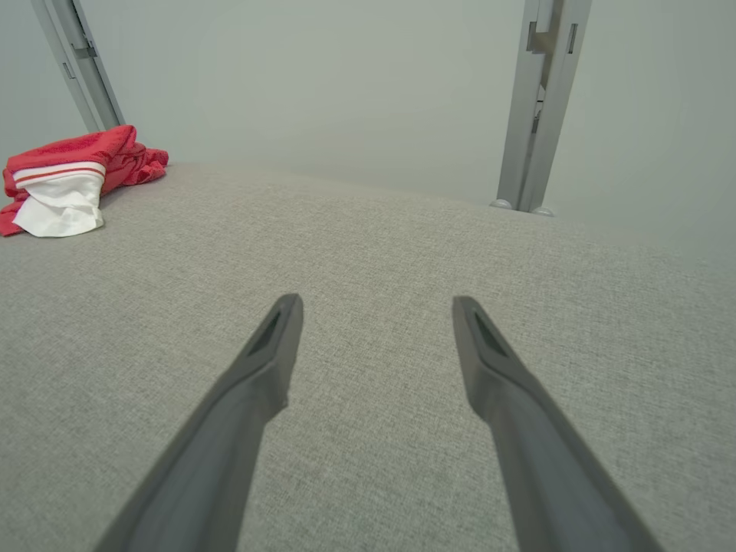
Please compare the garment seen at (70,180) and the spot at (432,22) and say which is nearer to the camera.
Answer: garment seen at (70,180)
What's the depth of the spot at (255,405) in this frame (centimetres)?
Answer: 7.8
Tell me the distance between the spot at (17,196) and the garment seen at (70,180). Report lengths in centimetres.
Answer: 8.7
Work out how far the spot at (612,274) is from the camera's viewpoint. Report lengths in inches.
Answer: 10.6
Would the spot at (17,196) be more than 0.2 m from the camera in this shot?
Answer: yes
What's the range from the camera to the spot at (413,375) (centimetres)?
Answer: 20.3
